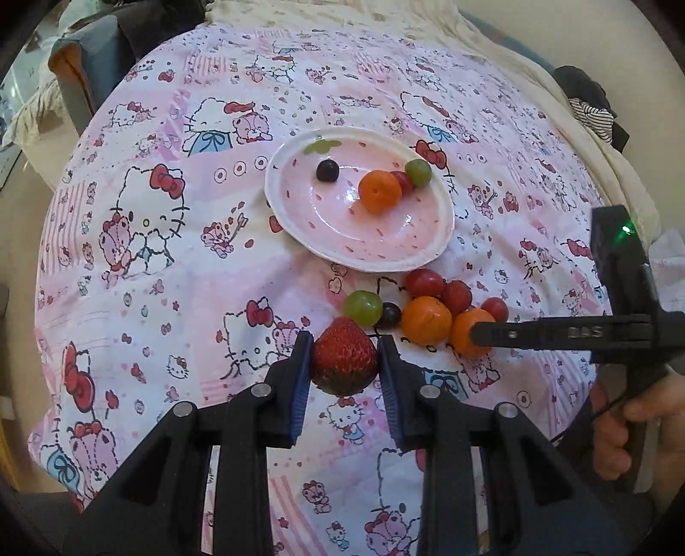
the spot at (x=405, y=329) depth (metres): 0.209
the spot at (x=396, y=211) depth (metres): 0.277
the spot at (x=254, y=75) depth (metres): 0.324
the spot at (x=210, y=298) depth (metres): 0.182
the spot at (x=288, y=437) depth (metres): 0.065
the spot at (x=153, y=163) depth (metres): 0.205
